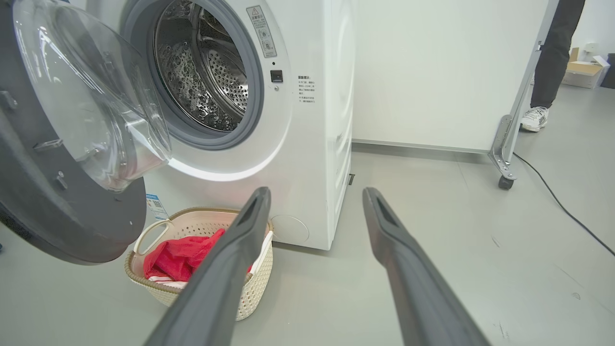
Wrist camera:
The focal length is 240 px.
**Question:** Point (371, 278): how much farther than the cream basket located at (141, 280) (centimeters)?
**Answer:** 14.1 cm

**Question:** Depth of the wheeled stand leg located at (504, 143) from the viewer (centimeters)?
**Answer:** 92.5 cm

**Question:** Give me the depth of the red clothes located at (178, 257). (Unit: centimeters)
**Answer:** 51.8 cm

